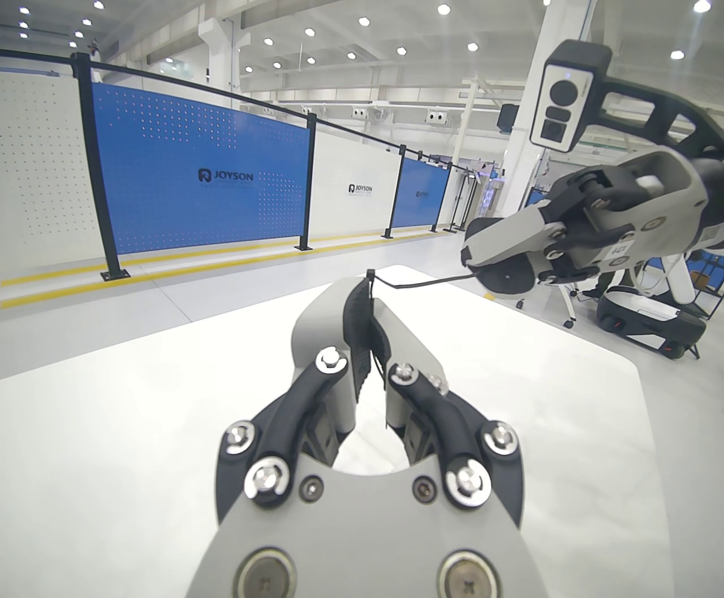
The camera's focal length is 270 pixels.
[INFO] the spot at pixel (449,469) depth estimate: 6.1 centimeters
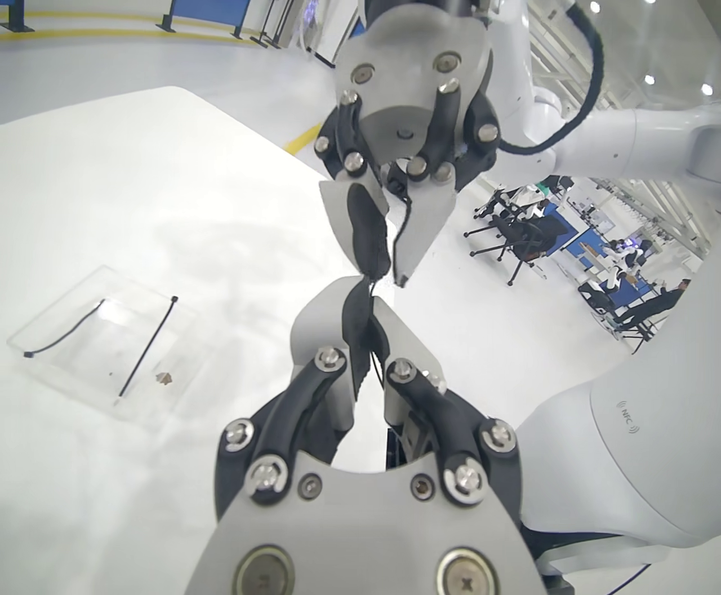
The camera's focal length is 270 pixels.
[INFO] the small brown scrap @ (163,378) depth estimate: 23.6 centimeters
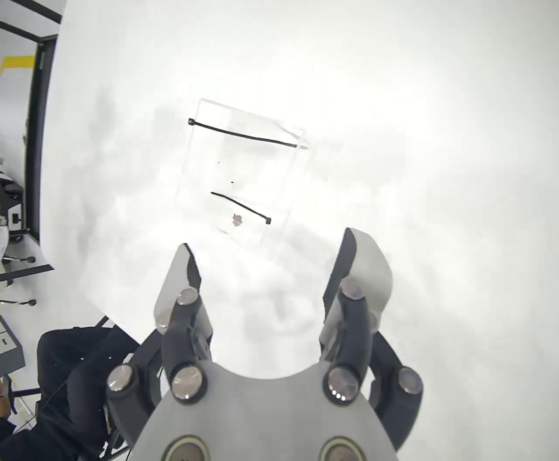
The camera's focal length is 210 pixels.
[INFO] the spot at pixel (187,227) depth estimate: 24.1 centimeters
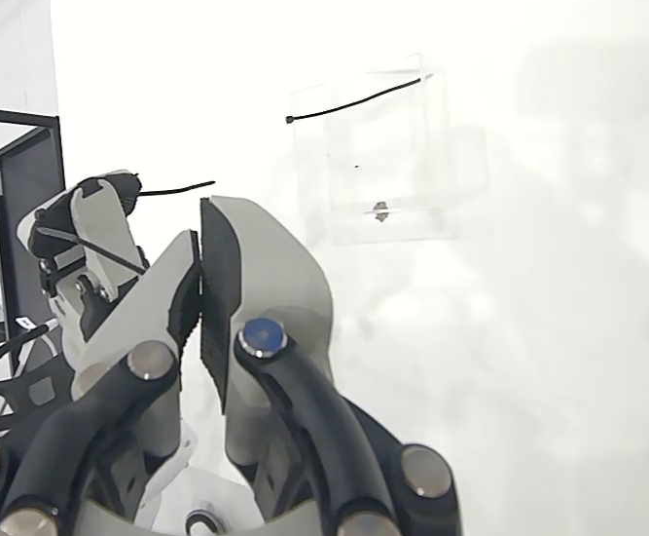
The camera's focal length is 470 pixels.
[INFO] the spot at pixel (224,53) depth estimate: 39.8 centimeters
